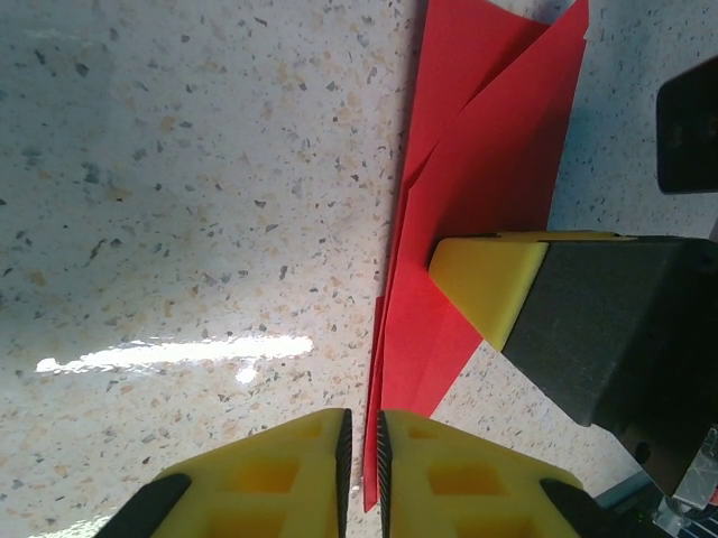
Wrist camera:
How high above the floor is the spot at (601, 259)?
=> roughly 2.2 inches
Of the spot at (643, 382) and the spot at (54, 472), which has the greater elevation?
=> the spot at (643, 382)
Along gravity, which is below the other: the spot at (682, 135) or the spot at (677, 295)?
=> the spot at (682, 135)
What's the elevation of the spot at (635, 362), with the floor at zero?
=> roughly 2.7 inches
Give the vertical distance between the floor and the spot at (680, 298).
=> roughly 2.8 inches
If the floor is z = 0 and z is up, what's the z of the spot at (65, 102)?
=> roughly 0.0 inches
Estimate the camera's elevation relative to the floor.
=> roughly 4.4 inches
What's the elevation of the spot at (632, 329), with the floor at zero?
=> roughly 2.6 inches
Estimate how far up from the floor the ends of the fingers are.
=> roughly 2.0 inches
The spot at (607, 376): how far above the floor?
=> roughly 2.6 inches
